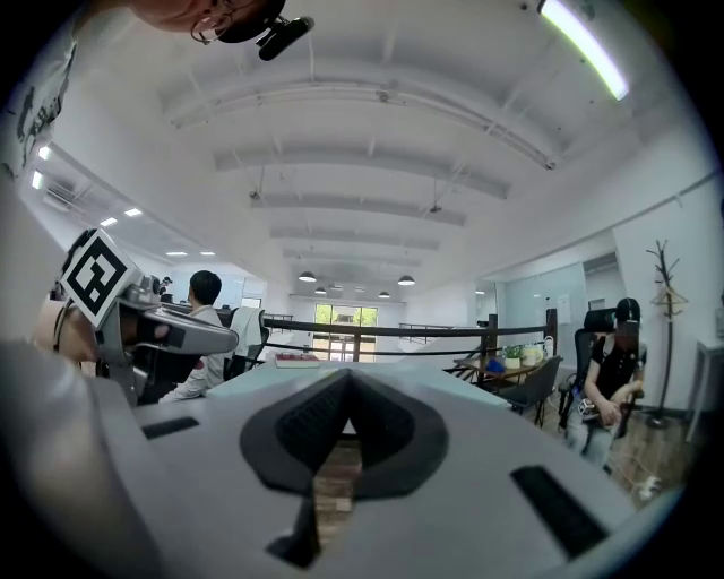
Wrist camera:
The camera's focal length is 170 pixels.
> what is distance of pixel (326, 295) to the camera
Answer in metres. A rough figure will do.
7.12
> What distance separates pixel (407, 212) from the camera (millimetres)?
3991
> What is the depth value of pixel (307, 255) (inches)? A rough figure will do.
243
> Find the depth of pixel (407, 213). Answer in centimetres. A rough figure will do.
399
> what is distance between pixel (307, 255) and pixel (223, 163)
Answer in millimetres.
4106
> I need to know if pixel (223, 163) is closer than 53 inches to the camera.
nope
